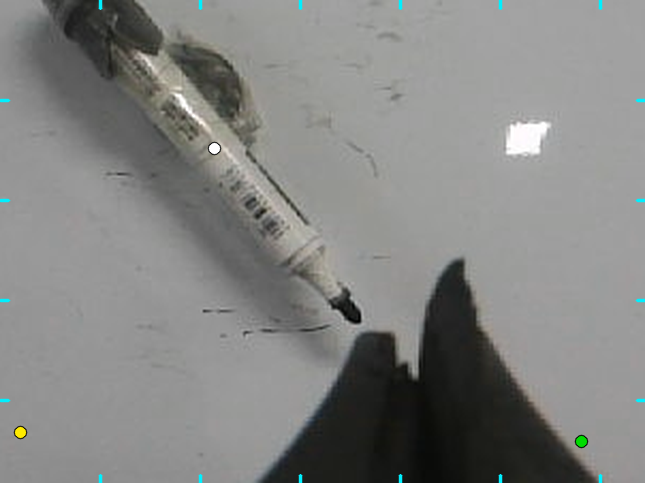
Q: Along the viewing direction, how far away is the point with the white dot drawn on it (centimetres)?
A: 29.8 cm
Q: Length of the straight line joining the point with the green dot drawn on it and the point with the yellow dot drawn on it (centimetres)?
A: 16.6 cm
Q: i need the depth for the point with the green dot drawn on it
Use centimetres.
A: 31.1 cm
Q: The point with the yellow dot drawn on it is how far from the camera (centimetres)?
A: 32.7 cm
